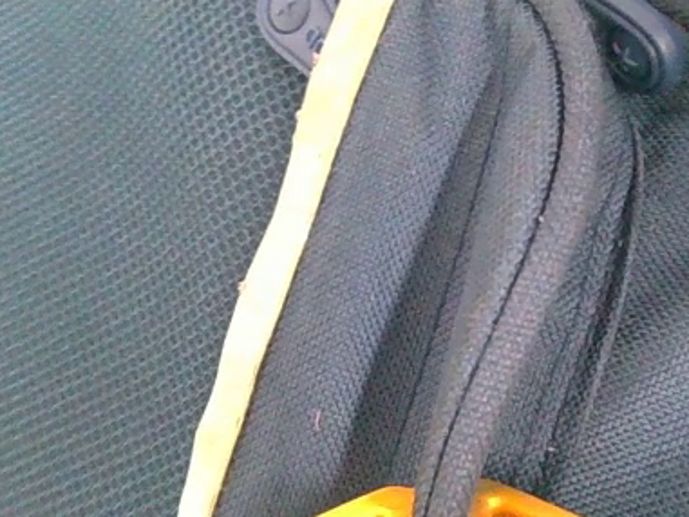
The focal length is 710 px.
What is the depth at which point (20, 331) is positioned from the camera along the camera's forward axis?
0.120 meters

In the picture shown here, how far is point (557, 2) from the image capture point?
0.085m

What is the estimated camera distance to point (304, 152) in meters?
0.099

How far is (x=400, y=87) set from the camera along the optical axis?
95 mm

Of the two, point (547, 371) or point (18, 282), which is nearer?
point (547, 371)

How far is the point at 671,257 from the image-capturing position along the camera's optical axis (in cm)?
9.6

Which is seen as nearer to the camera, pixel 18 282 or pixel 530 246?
pixel 530 246

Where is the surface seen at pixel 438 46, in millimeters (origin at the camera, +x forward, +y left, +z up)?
(94, -13, 29)

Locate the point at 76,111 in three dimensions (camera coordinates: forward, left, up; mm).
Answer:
(119, 43, 24)

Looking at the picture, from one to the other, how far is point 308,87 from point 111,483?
6.7cm

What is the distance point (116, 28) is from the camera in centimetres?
11.7

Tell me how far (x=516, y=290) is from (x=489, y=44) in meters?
0.035

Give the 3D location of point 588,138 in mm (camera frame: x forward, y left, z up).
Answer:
(80, -29, 14)

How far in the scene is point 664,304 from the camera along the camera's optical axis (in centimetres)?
9.4

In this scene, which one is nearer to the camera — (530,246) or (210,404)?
(530,246)

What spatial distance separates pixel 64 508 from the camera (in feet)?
0.375

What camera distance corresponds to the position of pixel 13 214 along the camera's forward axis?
122mm

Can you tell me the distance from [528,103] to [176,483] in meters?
0.074

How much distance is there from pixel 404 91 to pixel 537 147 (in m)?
0.023

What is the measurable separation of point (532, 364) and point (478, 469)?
2.2 cm
